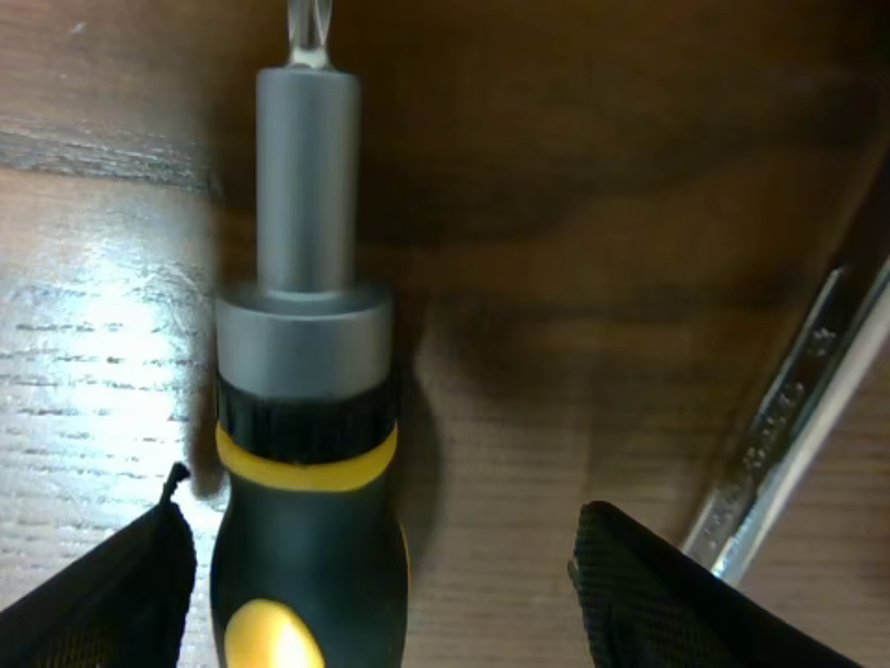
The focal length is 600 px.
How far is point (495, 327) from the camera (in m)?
0.093
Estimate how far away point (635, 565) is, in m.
0.076
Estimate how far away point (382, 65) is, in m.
0.076
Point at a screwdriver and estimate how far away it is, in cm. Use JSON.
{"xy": [308, 553], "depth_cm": 7.4}
